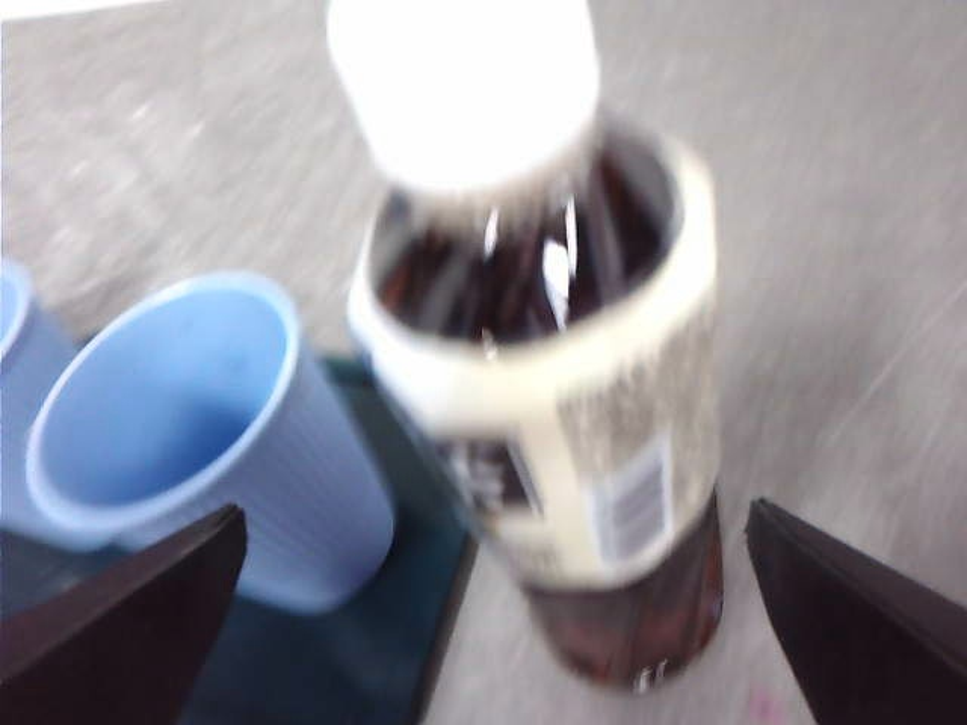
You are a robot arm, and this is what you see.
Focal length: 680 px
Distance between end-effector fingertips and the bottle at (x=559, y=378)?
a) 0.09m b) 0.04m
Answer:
b
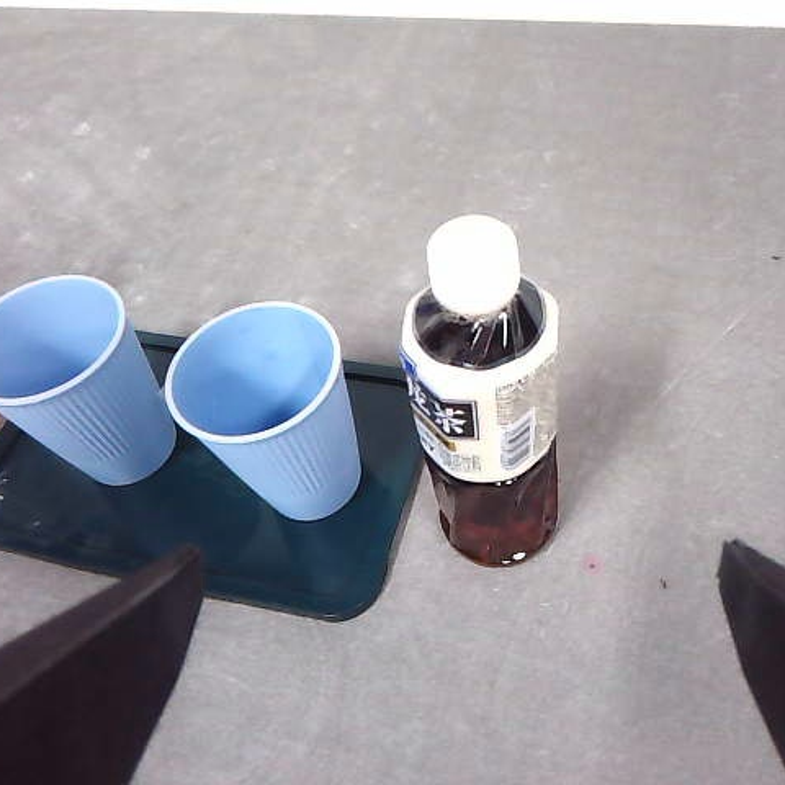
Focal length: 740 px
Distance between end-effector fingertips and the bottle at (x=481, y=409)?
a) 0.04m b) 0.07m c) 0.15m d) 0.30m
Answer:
c
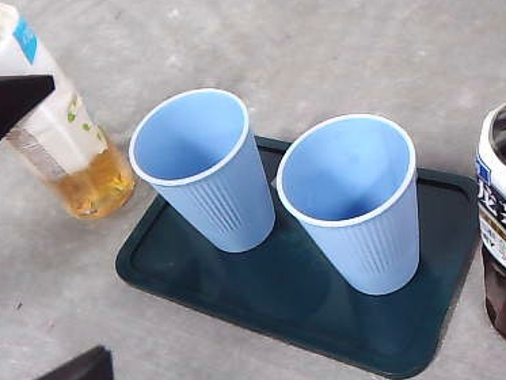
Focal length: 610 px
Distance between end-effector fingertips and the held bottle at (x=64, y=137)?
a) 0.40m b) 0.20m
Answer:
a
